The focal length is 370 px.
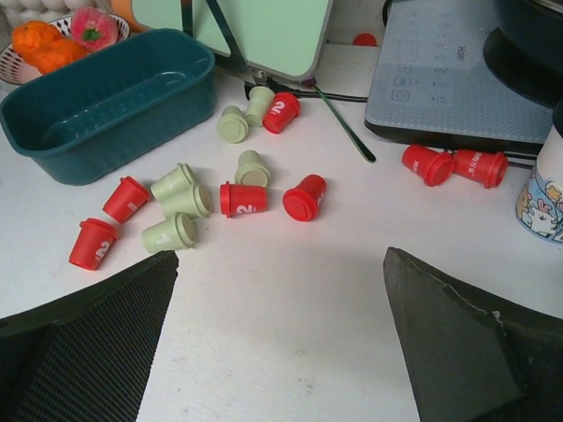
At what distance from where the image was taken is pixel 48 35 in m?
0.543

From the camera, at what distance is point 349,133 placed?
42.1cm

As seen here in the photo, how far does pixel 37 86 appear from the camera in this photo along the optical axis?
17.73 inches

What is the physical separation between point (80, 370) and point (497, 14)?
432mm

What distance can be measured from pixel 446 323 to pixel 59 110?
1.755 feet

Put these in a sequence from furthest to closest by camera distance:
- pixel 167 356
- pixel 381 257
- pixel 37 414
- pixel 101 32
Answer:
pixel 101 32 > pixel 381 257 > pixel 167 356 > pixel 37 414

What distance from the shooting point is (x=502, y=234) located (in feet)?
1.067

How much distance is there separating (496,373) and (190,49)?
50.2 cm

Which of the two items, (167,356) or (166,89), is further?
(166,89)

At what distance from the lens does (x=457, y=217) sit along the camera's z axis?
342mm

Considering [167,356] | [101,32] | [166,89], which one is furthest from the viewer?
[101,32]

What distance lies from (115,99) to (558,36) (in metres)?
0.501

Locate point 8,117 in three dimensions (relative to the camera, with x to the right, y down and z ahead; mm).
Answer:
(-312, -107, 415)

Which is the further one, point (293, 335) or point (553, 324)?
point (293, 335)

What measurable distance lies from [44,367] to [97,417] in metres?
0.028

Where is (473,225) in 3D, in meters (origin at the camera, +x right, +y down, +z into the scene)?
(0.176, 0.013, 0.334)

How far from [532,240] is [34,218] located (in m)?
0.495

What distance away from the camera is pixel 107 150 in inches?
15.57

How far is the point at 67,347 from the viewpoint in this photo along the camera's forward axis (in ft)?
0.252

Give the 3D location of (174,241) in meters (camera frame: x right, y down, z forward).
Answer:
(-0.096, 0.027, 0.329)

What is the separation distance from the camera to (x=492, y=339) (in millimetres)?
72

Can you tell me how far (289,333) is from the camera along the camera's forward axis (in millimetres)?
291

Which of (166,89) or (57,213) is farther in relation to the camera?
(166,89)
